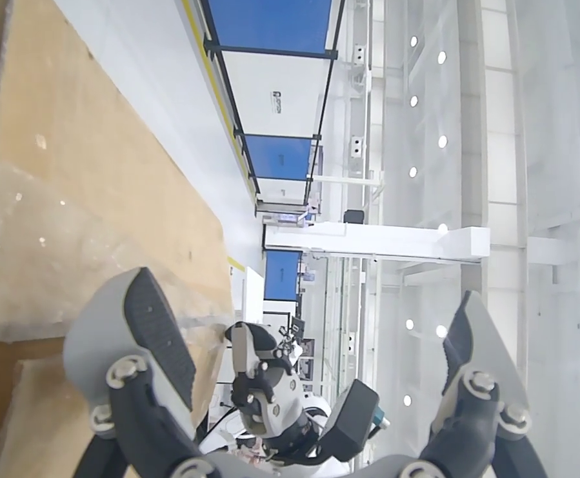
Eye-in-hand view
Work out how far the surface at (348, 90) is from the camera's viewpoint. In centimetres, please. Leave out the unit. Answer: 613.6
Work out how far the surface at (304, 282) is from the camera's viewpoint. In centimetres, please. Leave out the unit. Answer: 673.4
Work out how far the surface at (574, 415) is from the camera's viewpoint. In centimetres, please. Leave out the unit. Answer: 305.2
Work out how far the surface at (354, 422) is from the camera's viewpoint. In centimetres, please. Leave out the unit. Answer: 24.7
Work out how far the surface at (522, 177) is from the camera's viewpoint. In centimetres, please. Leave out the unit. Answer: 437.8
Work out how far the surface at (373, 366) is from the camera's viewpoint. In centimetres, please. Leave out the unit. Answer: 610.7
